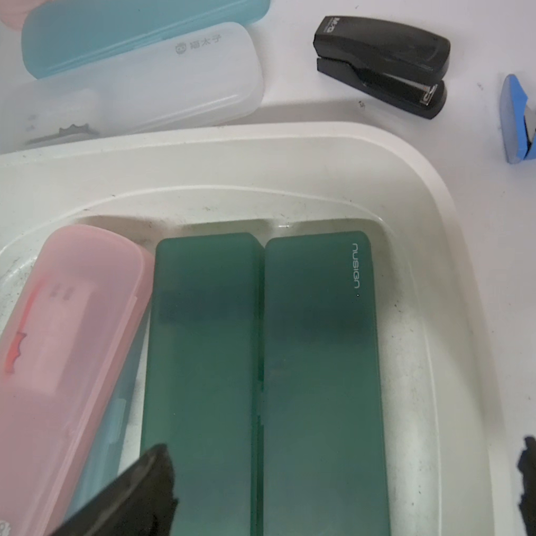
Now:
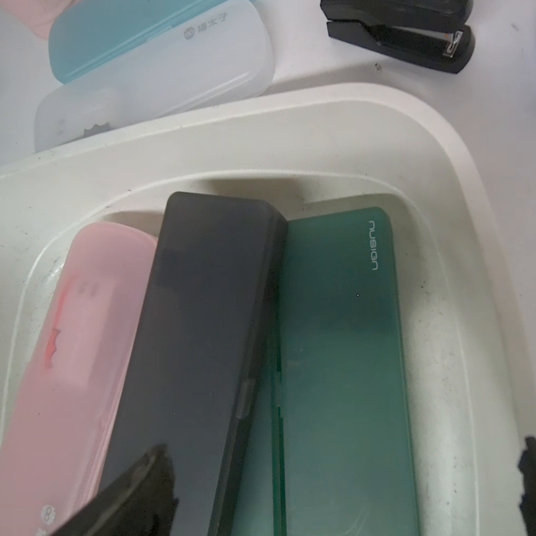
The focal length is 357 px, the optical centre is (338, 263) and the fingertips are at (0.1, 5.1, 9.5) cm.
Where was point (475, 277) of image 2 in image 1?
[451, 299]
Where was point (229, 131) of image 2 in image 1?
[229, 151]
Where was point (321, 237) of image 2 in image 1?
[304, 255]
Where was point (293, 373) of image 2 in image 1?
[273, 383]
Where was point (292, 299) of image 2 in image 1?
[274, 312]
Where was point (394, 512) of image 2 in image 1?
[368, 513]
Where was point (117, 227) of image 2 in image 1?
[97, 231]
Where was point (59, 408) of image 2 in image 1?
[20, 417]
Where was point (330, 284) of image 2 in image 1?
[313, 299]
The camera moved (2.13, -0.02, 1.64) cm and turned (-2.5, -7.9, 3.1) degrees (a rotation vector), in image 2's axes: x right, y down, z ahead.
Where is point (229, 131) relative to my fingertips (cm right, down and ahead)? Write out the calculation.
Match in image 1: (229, 151)
Lens distortion: small
With the camera's turn undone = (229, 151) rotated by (2.5, 7.9, -3.1) degrees = (274, 142)
Parallax in x = 274 - 229 = 45 px
Pixels from centre = 274 - 338 = -64 px
Depth = (focal length · move right - pixels from centre · move ahead) / parallax = (357 · 2.13 - (-64) · 1.64) / 45 = (760.41 - (-104.96)) / 45 = 865.37 / 45 = 19.2 cm
Right of the camera ≈ -5.9 cm
Down from the camera ≈ -6.6 cm
Offset = (right, down, depth) - fingertips = (-5.9, -6.6, 19.2) - (0.1, 5.1, 9.5) = (-6.0, -11.7, 9.7) cm
Would closing now pinch that exact spot? no
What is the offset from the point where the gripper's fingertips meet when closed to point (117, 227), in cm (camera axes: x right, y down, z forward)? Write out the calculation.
Match in image 1: (97, 231)
Lens distortion: small
With the camera's turn undone = (97, 231) rotated by (2.5, 7.9, -3.1) degrees = (161, 229)
Parallax in x = 161 - 117 = 44 px
Pixels from centre = 161 - 338 = -177 px
Depth = (focal length · move right - pixels from centre · move ahead) / parallax = (357 · 2.13 - (-177) · 1.64) / 44 = (760.41 - (-290.28)) / 44 = 1050.69 / 44 = 23.9 cm
Right of the camera ≈ -14.8 cm
Down from the camera ≈ -2.2 cm
Offset = (right, down, depth) - fingertips = (-14.8, -2.2, 23.9) - (0.1, 5.1, 9.5) = (-14.9, -7.3, 14.4) cm
Would closing now pinch that exact spot? no
